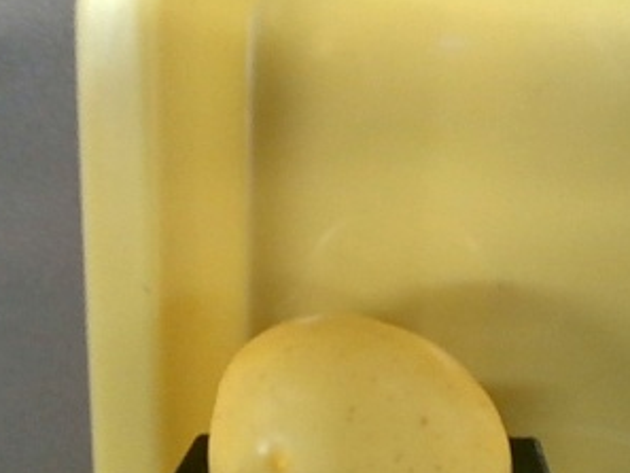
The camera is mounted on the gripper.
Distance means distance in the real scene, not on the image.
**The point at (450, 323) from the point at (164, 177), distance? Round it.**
7 cm

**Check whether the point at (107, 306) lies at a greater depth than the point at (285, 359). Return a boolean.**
true

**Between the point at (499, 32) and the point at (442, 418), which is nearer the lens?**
the point at (442, 418)

